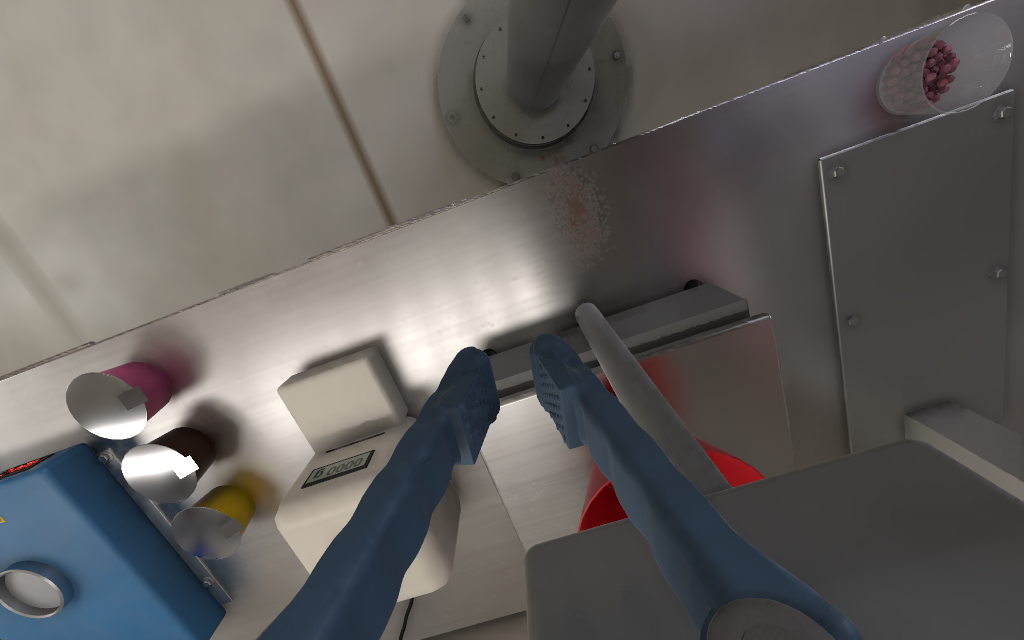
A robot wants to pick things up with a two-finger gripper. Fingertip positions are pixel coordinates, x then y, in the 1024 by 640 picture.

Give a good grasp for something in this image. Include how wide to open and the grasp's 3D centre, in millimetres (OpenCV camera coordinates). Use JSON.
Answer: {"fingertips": [[883, 116], [934, 24]], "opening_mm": 83, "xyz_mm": [385, -241, 392]}

